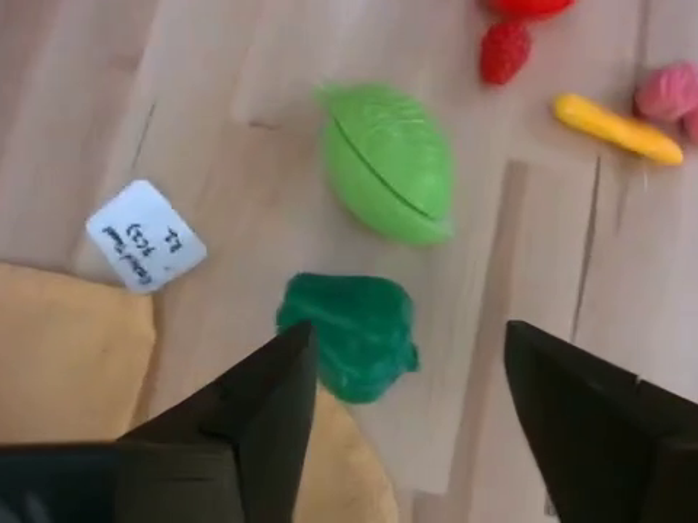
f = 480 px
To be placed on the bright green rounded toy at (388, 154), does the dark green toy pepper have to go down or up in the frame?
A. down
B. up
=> B.
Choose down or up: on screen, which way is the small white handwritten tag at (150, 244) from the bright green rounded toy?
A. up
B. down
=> B.
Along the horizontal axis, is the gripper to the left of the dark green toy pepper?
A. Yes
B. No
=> B.
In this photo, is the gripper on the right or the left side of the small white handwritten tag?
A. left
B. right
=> B.
